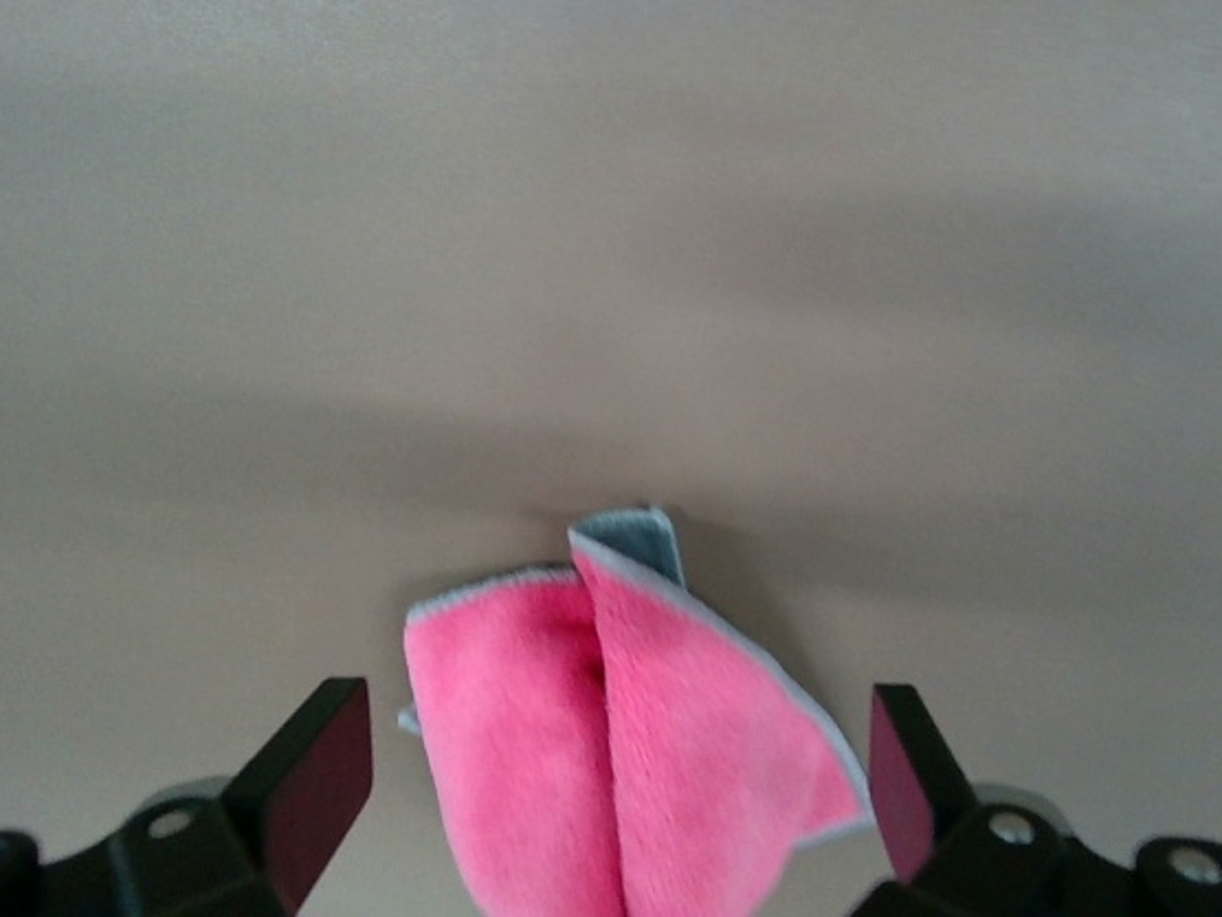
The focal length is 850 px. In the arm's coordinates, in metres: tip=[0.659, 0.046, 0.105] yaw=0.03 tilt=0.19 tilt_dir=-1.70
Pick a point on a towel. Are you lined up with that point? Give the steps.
Towel: at (614, 742)
Where the gripper would land: (656, 478)
Offset right in the image ~ -0.011 m
Offset up in the image ~ -0.057 m
Image right, in the arm's axes = (cos(yaw), sin(yaw)) = (cos(0.03), sin(0.03)) = (1.000, 0.030)
Image up, in the arm's axes = (-sin(yaw), cos(yaw)) = (-0.030, 1.000)
Move = offset right * image right + offset up * image up = -0.011 * (1.000, 0.030) + (-0.057) * (-0.030, 1.000) = (-0.009, -0.057) m
New position = tip + move = (0.659, 0.046) + (-0.009, -0.057) = (0.650, -0.011) m
Length of the move = sqrt((-0.009)**2 + (-0.057)**2) = 0.058 m
Lined up (within 0.02 m)? 0.058 >= 0.02, so no
